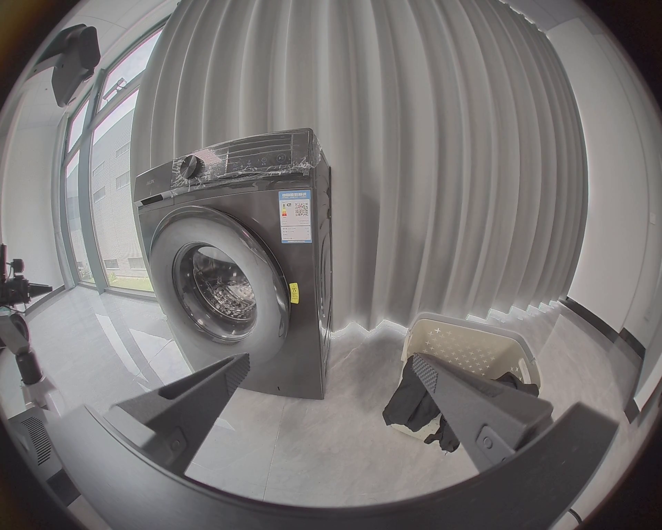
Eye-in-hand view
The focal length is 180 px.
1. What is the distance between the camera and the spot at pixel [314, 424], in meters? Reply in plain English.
Along the camera's viewing axis, the spot at pixel [314, 424] is 0.49m out.
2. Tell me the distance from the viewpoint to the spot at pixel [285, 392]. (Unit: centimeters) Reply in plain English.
The depth of the spot at pixel [285, 392] is 56cm.
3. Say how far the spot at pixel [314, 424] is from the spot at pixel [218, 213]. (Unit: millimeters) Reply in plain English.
In the real scene, the spot at pixel [314, 424] and the spot at pixel [218, 213] are separated by 699mm, point to point.
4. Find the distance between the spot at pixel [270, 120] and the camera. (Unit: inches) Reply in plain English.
The z-distance from the camera to the spot at pixel [270, 120] is 28in.
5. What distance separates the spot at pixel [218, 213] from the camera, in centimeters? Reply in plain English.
The spot at pixel [218, 213] is at a depth of 32cm.
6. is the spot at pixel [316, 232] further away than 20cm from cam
yes
